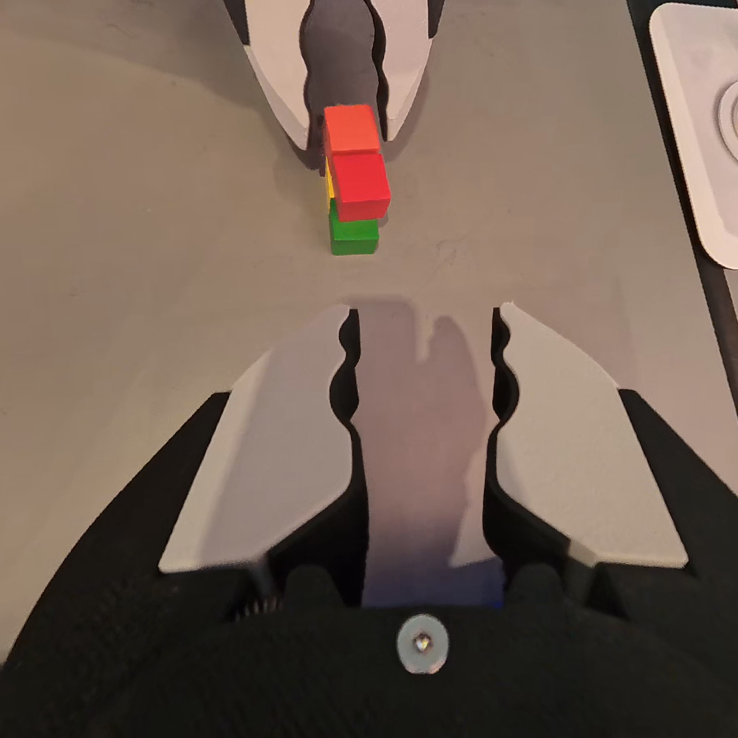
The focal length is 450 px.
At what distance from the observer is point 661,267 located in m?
0.291

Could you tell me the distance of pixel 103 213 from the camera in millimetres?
257

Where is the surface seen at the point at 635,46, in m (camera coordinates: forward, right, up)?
(0.305, 0.213, 0.255)

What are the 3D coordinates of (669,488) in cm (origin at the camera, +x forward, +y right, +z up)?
(6.8, 5.0, -1.9)

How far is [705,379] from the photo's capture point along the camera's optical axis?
0.943ft

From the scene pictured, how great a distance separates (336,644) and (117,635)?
28 mm

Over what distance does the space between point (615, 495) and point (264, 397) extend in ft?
0.226

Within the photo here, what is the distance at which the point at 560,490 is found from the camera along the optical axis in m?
0.071

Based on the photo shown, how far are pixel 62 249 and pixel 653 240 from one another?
368mm

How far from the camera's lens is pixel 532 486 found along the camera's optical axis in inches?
2.83

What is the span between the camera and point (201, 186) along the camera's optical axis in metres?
0.263

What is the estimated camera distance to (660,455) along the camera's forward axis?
7.3 cm

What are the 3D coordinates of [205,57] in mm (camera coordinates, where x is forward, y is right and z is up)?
(270, -94, 188)

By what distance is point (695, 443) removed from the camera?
28.2 centimetres

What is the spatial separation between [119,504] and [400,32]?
21.3cm

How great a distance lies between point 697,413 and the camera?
285 millimetres
